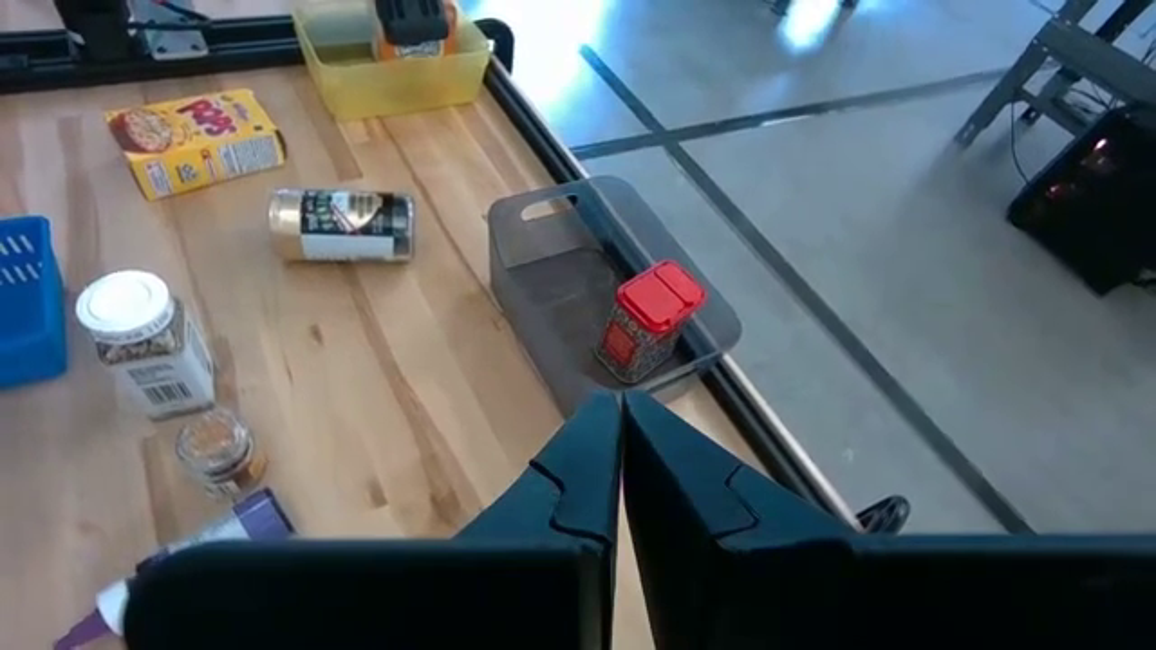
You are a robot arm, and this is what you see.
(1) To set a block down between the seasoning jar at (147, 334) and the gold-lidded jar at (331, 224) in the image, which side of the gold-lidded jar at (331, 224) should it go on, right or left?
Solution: left
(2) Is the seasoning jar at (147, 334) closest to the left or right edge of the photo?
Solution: left
